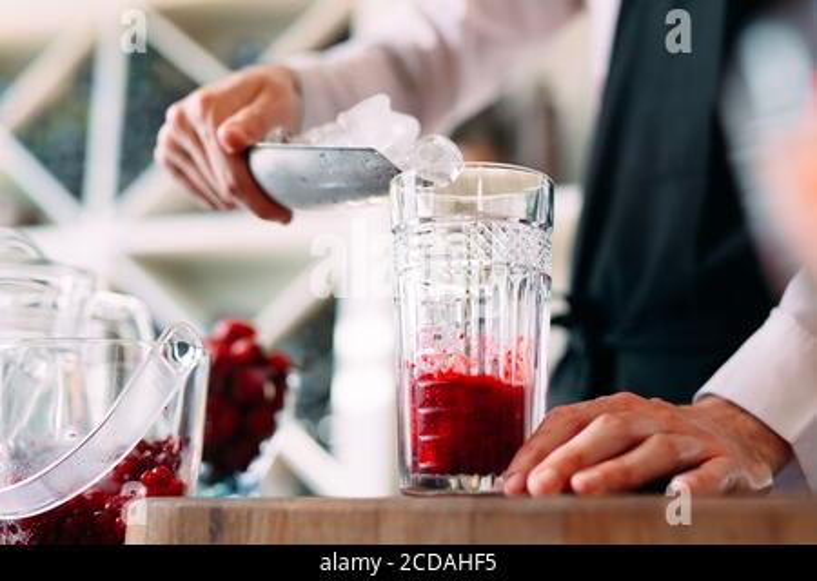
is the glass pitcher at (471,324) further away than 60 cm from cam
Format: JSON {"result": true}
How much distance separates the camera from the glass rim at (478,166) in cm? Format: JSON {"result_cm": 96.9}
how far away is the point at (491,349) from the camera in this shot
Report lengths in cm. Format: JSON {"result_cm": 97.2}
